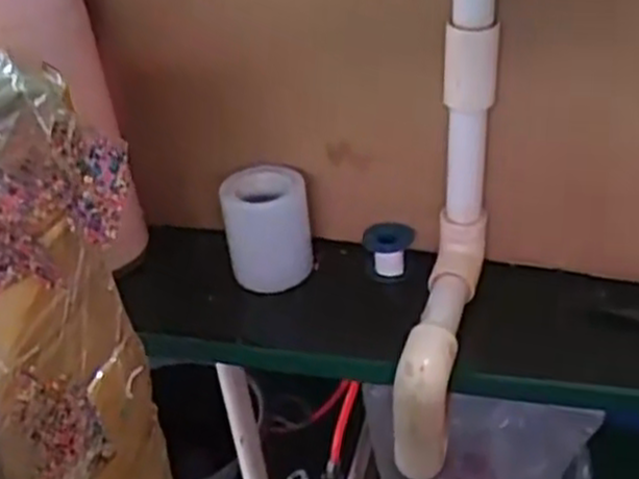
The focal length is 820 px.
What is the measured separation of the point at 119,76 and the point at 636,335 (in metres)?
0.333

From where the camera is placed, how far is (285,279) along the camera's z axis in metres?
0.495

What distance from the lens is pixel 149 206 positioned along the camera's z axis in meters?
0.540

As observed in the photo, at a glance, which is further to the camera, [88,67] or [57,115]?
[88,67]

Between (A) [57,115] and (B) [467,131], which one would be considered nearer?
(A) [57,115]

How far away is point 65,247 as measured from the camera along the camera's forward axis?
0.999 feet

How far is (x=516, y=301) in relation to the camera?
48.5 cm

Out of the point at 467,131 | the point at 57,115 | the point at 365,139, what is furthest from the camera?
the point at 365,139

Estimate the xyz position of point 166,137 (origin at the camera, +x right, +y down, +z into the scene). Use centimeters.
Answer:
(-9.6, -6.4, 51.7)

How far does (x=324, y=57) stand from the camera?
450 mm

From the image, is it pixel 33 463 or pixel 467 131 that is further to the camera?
pixel 467 131

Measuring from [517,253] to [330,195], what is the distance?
118 millimetres

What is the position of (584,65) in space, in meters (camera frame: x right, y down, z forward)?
(0.121, -0.080, 0.376)

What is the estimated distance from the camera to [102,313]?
0.329m

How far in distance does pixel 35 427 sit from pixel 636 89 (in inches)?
11.72

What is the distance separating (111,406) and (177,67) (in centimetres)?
22.7

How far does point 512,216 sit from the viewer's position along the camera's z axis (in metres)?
0.474

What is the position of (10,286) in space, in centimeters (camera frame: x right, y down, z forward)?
(-10.8, 1.7, 28.9)

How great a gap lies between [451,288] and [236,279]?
0.134 metres

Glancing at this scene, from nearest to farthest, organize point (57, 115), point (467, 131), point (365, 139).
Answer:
point (57, 115)
point (467, 131)
point (365, 139)

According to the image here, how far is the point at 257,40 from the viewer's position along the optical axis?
0.461 m

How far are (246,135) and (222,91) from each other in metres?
0.030

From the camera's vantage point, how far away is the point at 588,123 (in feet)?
1.345
